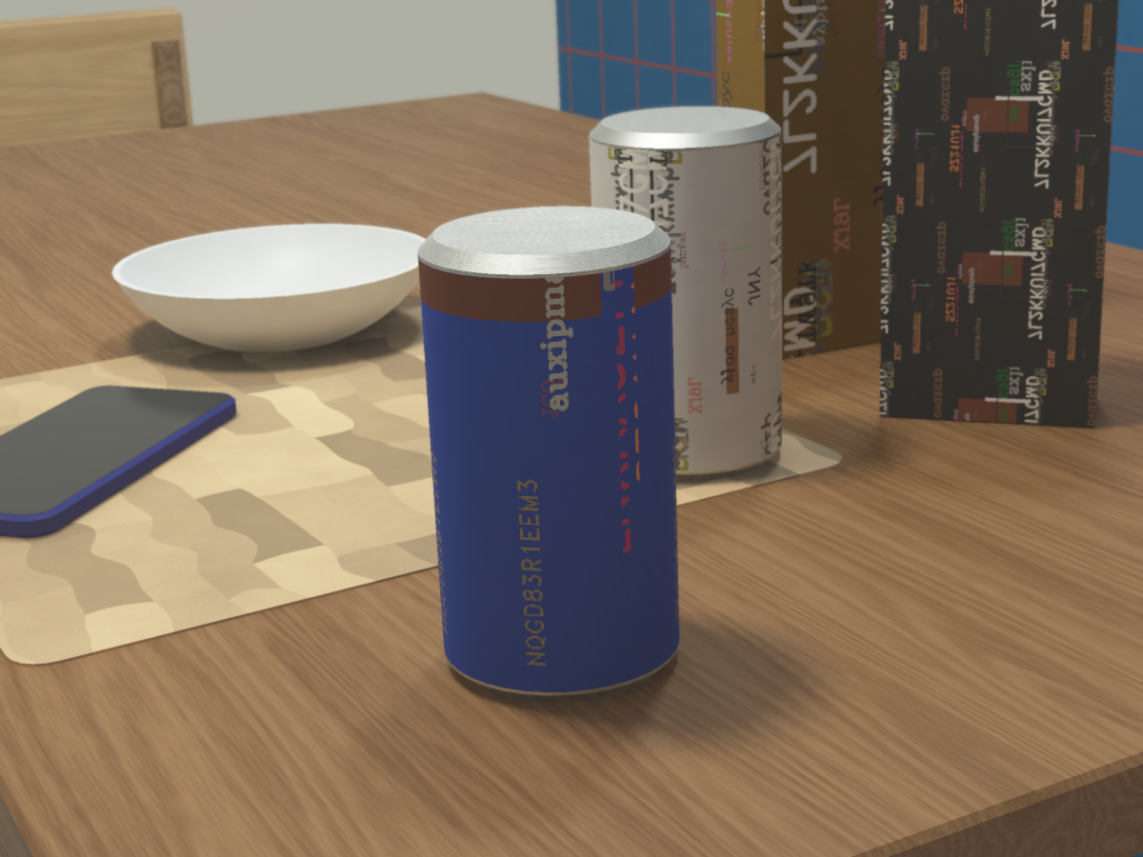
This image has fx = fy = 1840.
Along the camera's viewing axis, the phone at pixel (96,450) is 677 mm out.
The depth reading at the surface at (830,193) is 772 mm.
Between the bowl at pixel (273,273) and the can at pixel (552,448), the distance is 468 mm.
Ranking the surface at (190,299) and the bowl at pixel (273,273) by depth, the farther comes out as the bowl at pixel (273,273).
